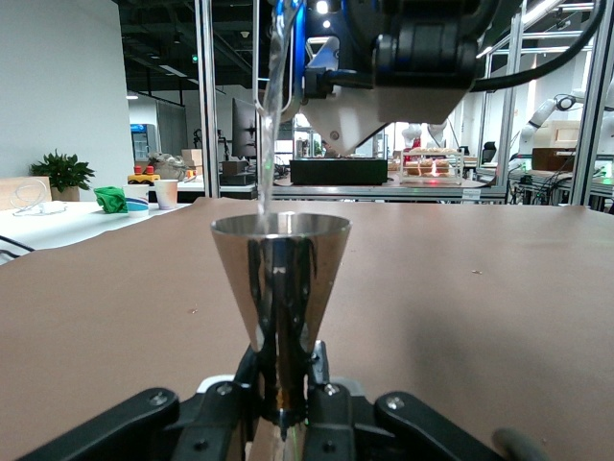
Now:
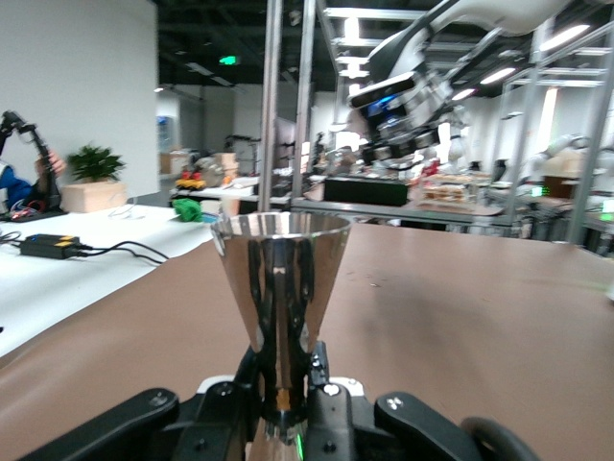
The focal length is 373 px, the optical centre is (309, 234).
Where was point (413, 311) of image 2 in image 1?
[363, 295]
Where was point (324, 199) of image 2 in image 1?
[294, 183]
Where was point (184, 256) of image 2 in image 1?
[66, 248]
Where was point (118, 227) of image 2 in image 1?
[13, 223]
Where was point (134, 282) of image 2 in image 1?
out of view
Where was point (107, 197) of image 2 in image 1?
[19, 192]
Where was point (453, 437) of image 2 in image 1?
on the gripper
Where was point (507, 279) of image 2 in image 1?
[505, 245]
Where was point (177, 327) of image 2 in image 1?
out of view
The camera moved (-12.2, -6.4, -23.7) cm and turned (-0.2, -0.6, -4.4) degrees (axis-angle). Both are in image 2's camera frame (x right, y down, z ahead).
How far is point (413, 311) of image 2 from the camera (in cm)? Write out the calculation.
In image 1: (363, 295)
Lens distortion: small
Without the rotation = (363, 295) rotated by (0.2, 0.6, 4.4) degrees = (362, 298)
Parallax in x = 362 - 413 = -51 px
Pixels from centre = 362 - 309 = 53 px
Depth = (focal length × move right - pixels from centre × move ahead) / parallax = (373 × (-12.2) - 53 × (-23.7)) / (-51) = (-4550.6 - (-1256.1)) / (-51) = -3294.5 / (-51) = 64.6 cm
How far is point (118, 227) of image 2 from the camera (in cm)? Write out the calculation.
In image 1: (13, 223)
Lens distortion: small
Without the rotation = (13, 223) rotated by (0.2, 0.6, 4.4) degrees = (21, 199)
Parallax in x = 21 - 118 = -97 px
Pixels from centre = 21 - 309 = -288 px
Depth = (focal length × move right - pixels from centre × move ahead) / parallax = (373 × (-12.2) - (-288) × (-23.7)) / (-97) = (-4550.6 - 6825.6) / (-97) = -11376.2 / (-97) = 117.3 cm
